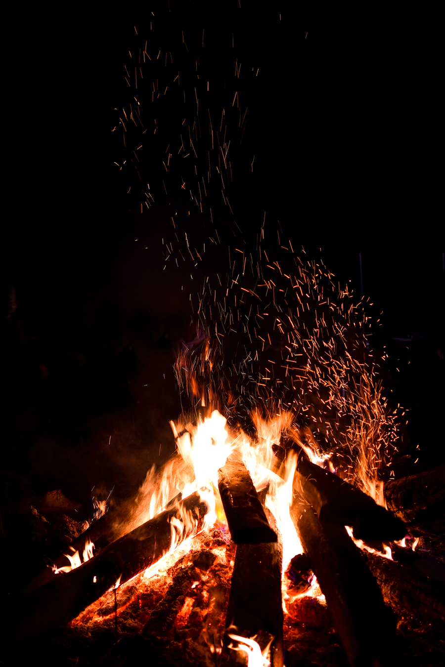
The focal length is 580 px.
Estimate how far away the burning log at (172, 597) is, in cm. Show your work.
Opposite edges: (189, 567), (151, 635)
Actual size ~ 21.5 cm
Apparent size = sqrt((189 - 151)**2 + (635 - 567)**2) = 78 px
Distance = focal length * actual size / apparent size = 580 * 21.5 / 78 = 159.9 cm
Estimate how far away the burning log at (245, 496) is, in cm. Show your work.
Opposite edges: (228, 459), (265, 542)
Actual size ~ 26.0 cm
Apparent size = sqrt((265 - 228)**2 + (542 - 459)**2) = 91 px
Distance = focal length * actual size / apparent size = 580 * 26.0 / 91 = 165.7 cm
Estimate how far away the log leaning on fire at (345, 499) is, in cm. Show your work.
Opposite edges: (297, 468), (405, 535)
Actual size ~ 34.5 cm
Apparent size = sqrt((405 - 297)**2 + (535 - 468)**2) = 127 px
Distance = focal length * actual size / apparent size = 580 * 34.5 / 127 = 157.6 cm
